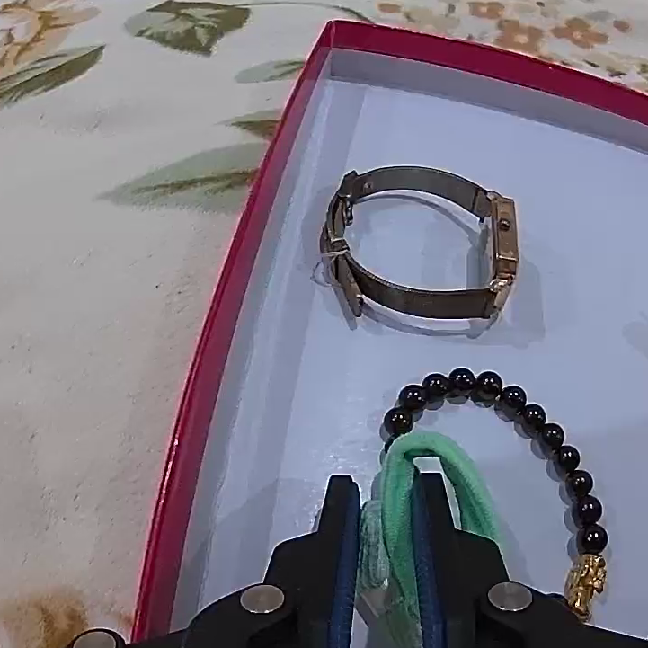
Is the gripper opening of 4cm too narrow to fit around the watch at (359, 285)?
yes
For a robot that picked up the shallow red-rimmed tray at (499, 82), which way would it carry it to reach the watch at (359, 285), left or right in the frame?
left
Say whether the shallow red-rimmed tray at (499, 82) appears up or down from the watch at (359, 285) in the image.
up
